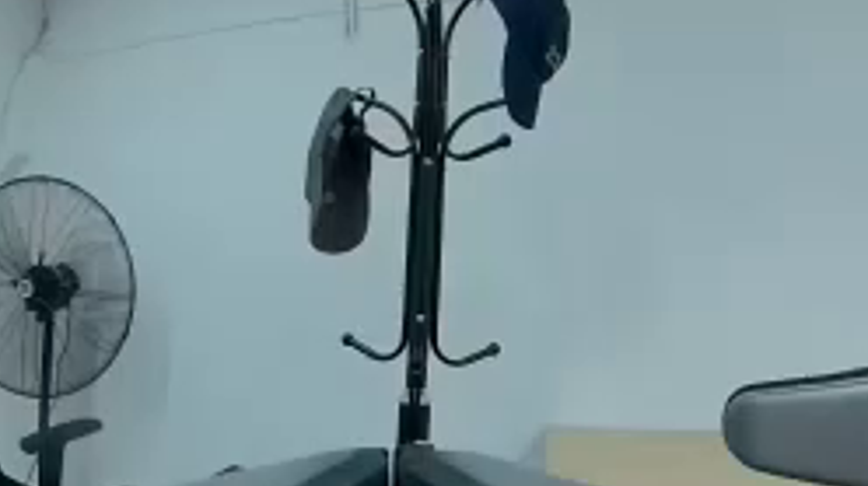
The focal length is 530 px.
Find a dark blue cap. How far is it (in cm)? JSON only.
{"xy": [530, 22], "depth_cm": 78.4}
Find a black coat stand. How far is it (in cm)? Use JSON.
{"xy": [418, 225], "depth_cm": 85.3}
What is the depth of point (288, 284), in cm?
180.8
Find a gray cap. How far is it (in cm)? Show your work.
Pixel: (334, 173)
Opposite edges: (334, 254), (343, 89)
Span in pixels = √((343 − 334)² + (254 − 89)²) = 165 px
Real span ≈ 30.6 cm
Distance from the camera = focal length × real span ÷ span in pixels = 530 × 30.6 ÷ 165 = 98.3 cm
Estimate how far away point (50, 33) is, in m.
2.388
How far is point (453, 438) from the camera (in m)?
1.586
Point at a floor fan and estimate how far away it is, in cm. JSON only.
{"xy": [36, 270], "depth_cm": 170.4}
